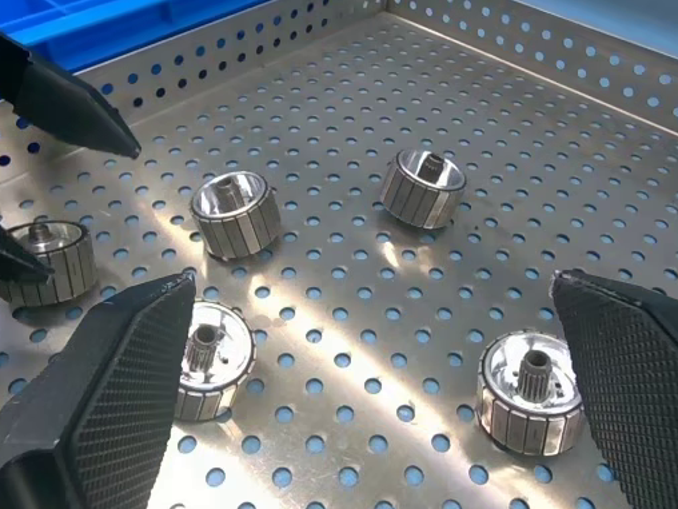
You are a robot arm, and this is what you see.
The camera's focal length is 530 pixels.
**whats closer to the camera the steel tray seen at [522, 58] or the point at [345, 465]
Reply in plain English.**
Looks like the point at [345, 465].

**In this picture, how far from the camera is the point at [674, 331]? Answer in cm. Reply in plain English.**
Roughly 7.4 cm.

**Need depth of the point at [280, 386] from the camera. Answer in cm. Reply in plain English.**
About 21.0 cm from the camera.

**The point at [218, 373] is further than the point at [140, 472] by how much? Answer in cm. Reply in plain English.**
The point at [218, 373] is farther by 11.3 cm.

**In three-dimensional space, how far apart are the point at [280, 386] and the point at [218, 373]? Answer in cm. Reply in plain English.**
That's roughly 3.2 cm.

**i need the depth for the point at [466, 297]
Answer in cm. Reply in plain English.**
Maybe 25.2 cm.

